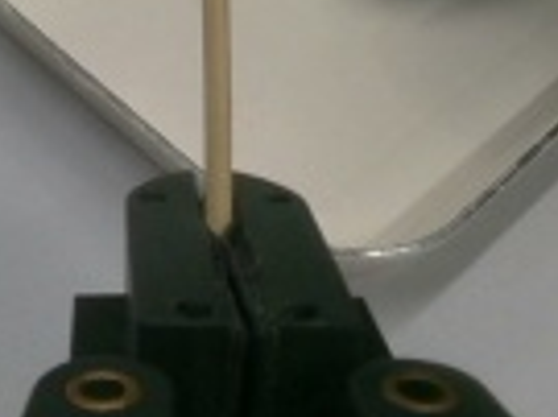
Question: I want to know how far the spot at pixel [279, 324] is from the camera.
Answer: It's about 7.7 cm away.

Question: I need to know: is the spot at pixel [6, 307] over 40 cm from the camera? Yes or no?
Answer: No.

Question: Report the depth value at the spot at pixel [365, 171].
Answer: Somewhere near 20.3 cm.

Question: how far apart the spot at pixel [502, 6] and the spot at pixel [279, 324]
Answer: I get 18.8 cm.

